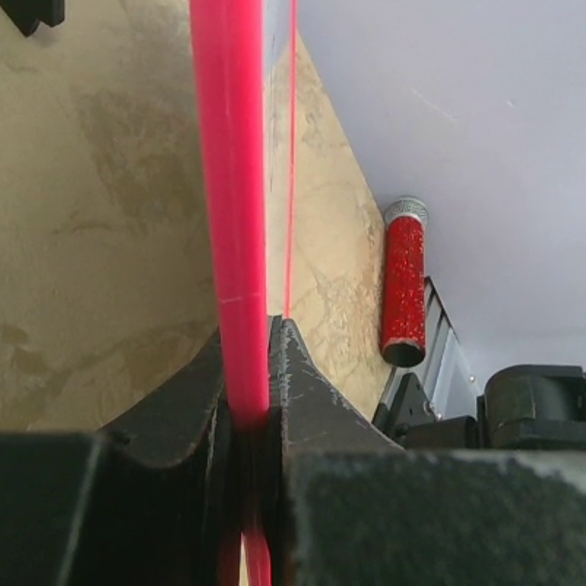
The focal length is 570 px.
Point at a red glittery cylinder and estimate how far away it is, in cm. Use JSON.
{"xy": [405, 307], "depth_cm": 54.1}
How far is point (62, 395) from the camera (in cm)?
22.5
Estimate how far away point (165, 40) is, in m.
0.380
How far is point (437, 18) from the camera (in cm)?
60.2
